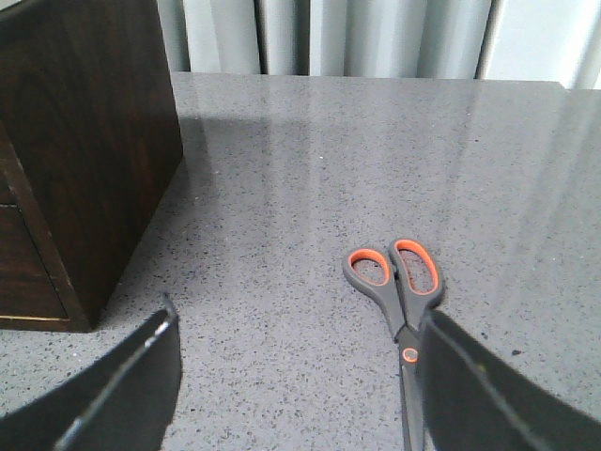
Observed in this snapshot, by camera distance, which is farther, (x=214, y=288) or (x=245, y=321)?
(x=214, y=288)

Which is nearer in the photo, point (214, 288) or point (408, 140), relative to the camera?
point (214, 288)

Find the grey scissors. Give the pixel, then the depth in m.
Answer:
[400,286], 0.367 m

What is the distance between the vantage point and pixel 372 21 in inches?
27.20

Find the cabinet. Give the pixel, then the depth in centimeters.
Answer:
(84,141), 30.7 centimeters

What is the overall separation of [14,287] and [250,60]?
521 millimetres

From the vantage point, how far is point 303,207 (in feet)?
1.50

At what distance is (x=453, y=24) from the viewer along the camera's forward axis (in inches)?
26.80

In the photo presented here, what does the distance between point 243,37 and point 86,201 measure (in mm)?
466

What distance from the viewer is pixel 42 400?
0.240 feet

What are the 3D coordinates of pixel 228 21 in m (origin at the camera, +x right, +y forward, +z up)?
(-0.110, 0.678, 0.285)

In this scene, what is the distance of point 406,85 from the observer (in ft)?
2.26

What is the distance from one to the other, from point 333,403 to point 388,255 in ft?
0.48

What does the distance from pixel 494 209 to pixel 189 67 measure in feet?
1.75

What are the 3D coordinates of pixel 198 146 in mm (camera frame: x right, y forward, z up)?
(-126, 552, 83)

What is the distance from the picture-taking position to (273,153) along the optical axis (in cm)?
53.8

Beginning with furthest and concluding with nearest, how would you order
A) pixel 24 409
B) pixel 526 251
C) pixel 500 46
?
1. pixel 500 46
2. pixel 526 251
3. pixel 24 409

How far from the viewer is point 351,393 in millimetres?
299

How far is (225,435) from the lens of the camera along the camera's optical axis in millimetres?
278
